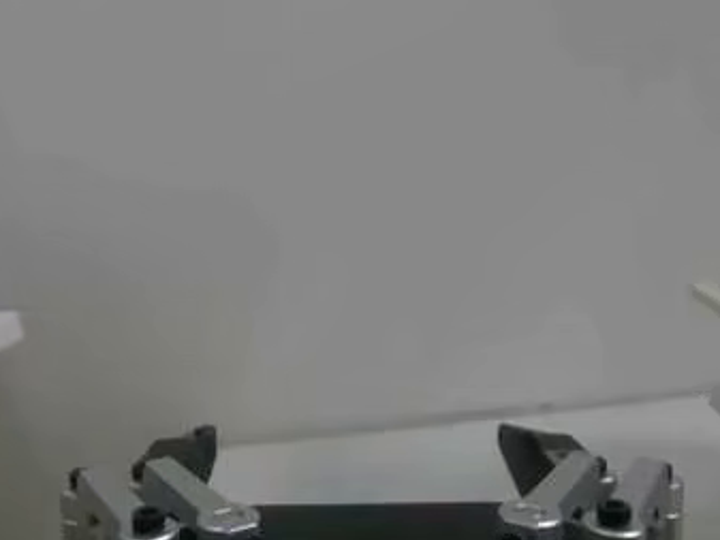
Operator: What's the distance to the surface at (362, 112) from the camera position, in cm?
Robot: 66.2 cm.
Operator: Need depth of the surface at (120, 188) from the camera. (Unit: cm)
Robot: 69.5 cm.
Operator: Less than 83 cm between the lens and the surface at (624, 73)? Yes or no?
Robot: Yes.
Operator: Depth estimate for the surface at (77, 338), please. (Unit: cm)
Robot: 73.1 cm.
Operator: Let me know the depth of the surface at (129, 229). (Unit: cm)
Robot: 70.3 cm.
